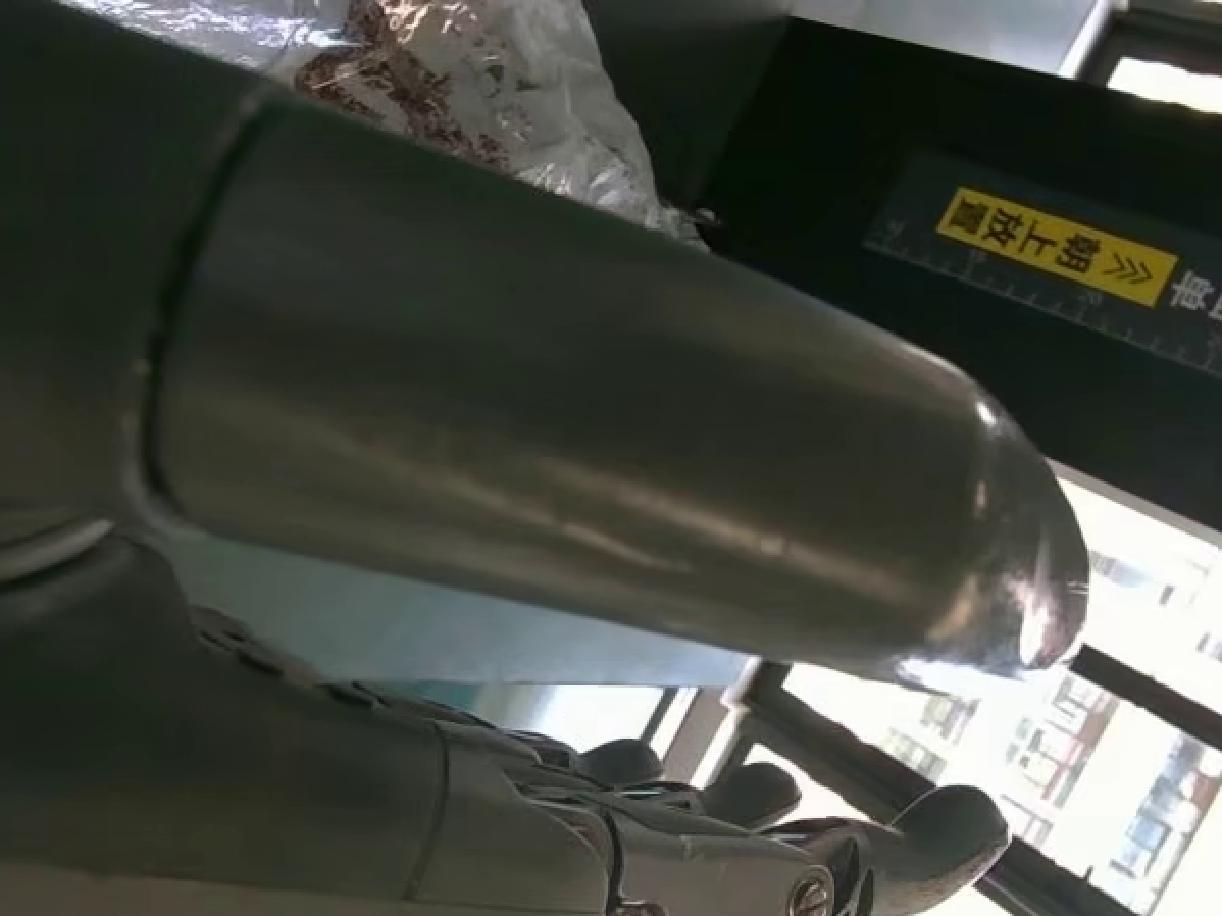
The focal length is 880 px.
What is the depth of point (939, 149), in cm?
36.2
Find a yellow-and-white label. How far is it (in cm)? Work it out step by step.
Position in the image: (1153, 282)
Endpoints: (947, 209), (1168, 283)
Size in the image = sqrt((1168 - 947)^2 + (283 - 209)^2) = 233 px
Physical size: about 8.9 cm
Depth = focal length * physical size / size in the image = 880 * 8.9 / 233 = 33.6 cm
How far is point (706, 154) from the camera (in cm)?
39.5
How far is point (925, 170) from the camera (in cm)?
36.3
